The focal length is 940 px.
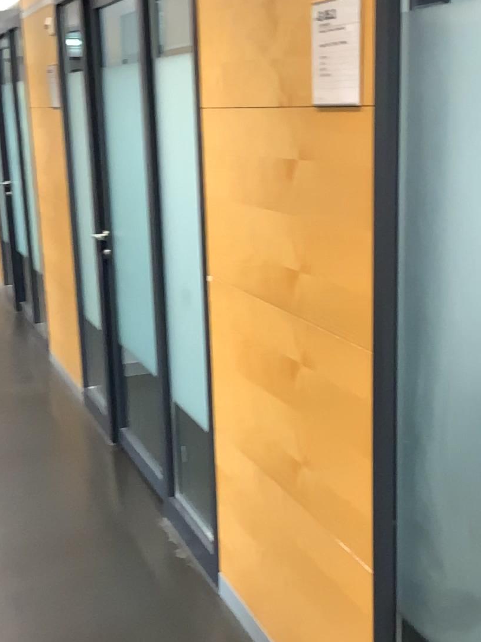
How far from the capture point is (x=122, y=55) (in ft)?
10.7

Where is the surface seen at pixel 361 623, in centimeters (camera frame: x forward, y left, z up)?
(222, -29, -71)

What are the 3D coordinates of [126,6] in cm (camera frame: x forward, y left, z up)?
(316, 38, 105)

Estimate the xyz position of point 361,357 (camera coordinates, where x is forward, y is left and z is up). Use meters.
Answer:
(2.07, -0.27, -0.08)

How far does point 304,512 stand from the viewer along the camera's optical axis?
2306 mm

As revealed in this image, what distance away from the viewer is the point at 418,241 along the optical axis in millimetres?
1844

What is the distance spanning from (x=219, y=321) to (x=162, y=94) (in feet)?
2.41

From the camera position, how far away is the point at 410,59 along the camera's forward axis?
178cm

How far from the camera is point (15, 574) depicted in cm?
329

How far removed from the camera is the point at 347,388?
2124 millimetres

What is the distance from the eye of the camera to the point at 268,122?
2304mm

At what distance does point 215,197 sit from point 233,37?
1.34 feet

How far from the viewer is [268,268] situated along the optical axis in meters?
2.42

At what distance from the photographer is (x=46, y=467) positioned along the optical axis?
13.9 ft

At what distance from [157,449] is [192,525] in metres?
0.46
